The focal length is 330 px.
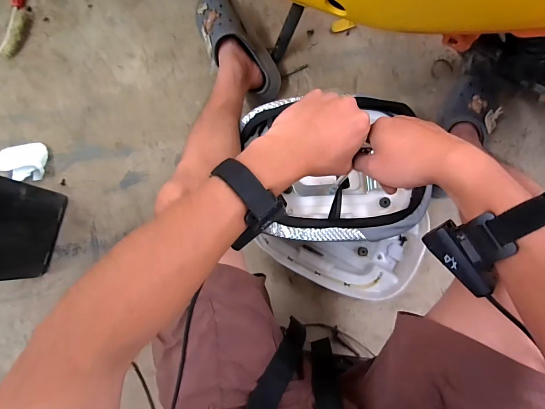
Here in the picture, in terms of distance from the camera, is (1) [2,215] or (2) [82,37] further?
(2) [82,37]

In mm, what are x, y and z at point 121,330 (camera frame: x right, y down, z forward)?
(-101, 84, 227)

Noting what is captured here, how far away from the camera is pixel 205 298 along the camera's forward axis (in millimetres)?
437

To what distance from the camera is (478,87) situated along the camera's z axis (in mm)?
685

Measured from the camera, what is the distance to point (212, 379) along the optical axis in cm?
40.8

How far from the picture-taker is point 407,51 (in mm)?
770

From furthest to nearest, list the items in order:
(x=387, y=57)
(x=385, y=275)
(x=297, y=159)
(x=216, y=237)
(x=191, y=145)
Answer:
(x=387, y=57), (x=385, y=275), (x=191, y=145), (x=297, y=159), (x=216, y=237)

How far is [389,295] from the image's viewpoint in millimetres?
662

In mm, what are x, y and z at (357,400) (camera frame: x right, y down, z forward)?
(108, 246, 417)

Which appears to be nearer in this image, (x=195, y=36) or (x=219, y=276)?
(x=219, y=276)

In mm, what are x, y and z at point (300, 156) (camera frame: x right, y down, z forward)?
(27, -45, 307)

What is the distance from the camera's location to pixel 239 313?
44.8cm

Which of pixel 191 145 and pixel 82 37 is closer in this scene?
pixel 191 145

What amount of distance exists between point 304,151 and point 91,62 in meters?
0.778

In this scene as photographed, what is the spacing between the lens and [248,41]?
0.693 m

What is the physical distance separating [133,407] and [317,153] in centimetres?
69.4

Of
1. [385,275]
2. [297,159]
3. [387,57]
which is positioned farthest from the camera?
[387,57]

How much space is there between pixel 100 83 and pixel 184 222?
736 mm

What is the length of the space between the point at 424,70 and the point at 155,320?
0.788 metres

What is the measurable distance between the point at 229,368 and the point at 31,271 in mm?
534

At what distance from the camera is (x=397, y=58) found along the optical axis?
0.770 m

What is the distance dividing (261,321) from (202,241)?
0.241 meters

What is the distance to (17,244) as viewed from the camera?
0.652 m
